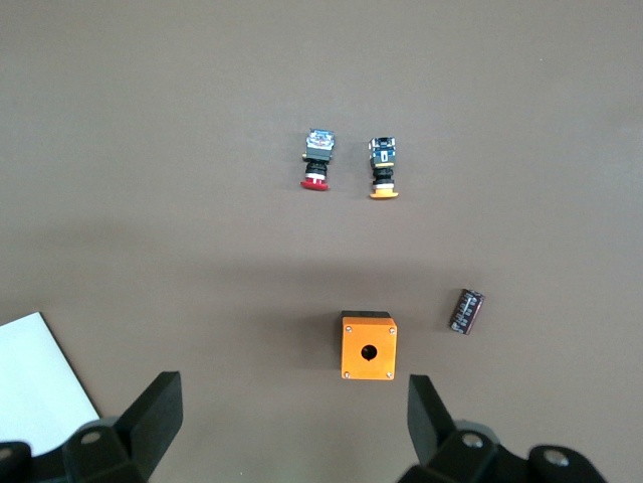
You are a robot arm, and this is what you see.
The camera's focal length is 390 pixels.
- In gripper-forward terms, how far away is the orange box @ <369, 332> from the tips?
- about 0.349m
- The orange box @ <369, 332> — left of the gripper or not?
- no
